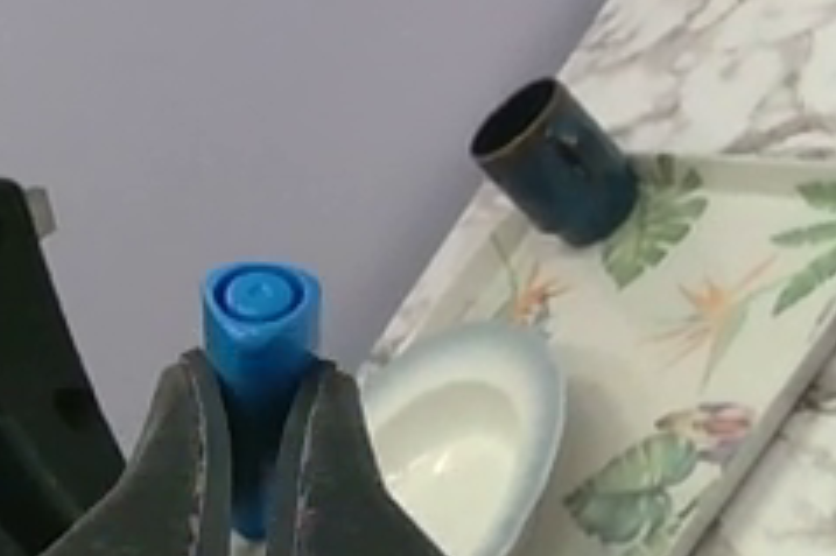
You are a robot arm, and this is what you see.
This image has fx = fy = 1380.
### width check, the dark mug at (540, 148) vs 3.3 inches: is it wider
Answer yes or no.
no

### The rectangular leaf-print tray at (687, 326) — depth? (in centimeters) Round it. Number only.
64

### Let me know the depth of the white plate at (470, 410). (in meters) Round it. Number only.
0.69

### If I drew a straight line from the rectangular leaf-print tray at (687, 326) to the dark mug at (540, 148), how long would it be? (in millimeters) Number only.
134

